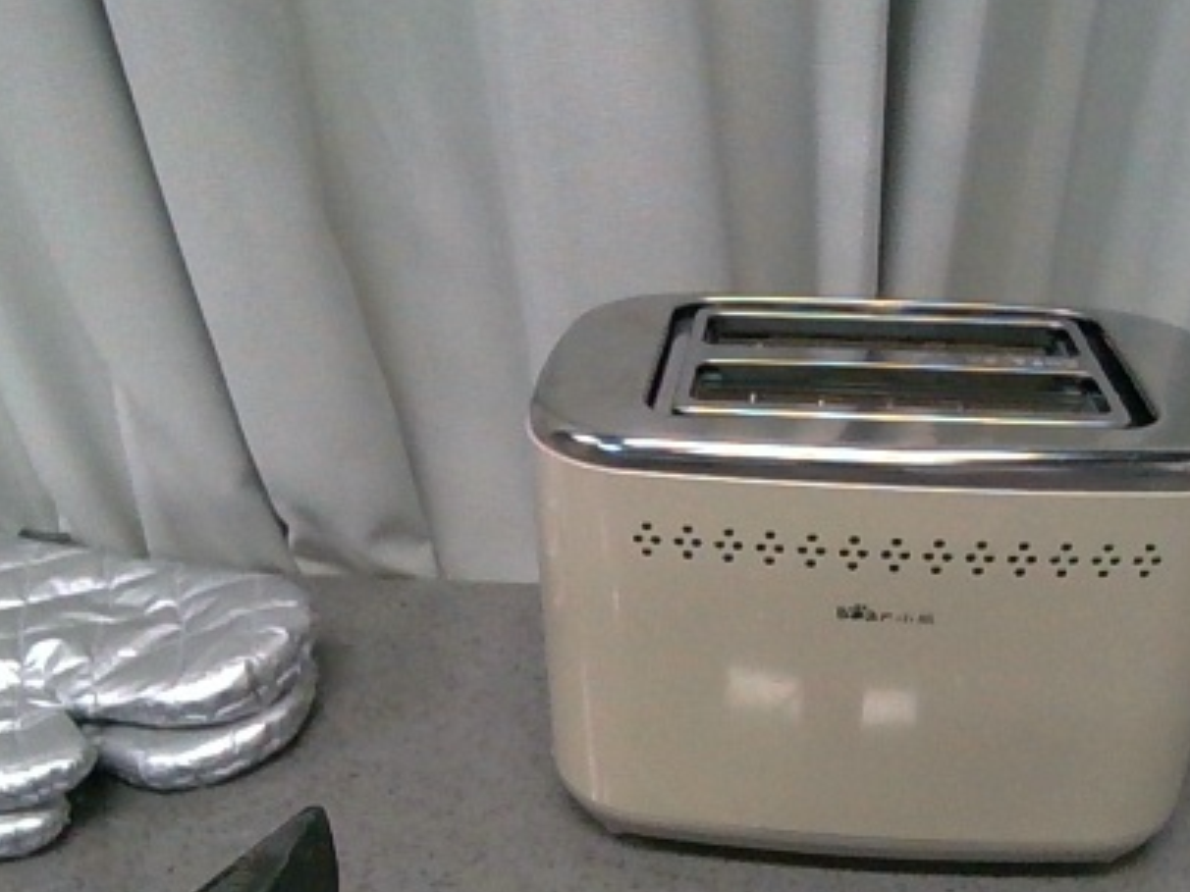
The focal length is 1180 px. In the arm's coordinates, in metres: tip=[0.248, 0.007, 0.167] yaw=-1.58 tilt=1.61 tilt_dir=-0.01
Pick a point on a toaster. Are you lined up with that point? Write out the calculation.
Toaster: pixel (891, 563)
Spot straight below the gripper: below the image
Offset right in the image ≈ 0.051 m
Offset up in the image ≈ 0.261 m
Image right, in the arm's axes = (cos(yaw), sin(yaw)) = (cos(-1.58), sin(-1.58)) = (-0.009, -1.000)
Image up, in the arm's axes = (-sin(yaw), cos(yaw)) = (1.000, -0.009)
Move = offset right × image right + offset up × image up = 0.051 × (-0.009, -1.000) + 0.261 × (1.000, -0.009) = (0.261, -0.053) m
Goal = tip + move = (0.248, 0.007) + (0.261, -0.053) = (0.509, -0.046) m
Distance to move = √(0.261² + (-0.053)²) = 0.266 m
Lined up (within 0.02 m)? 0.266 ≥ 0.02, so no
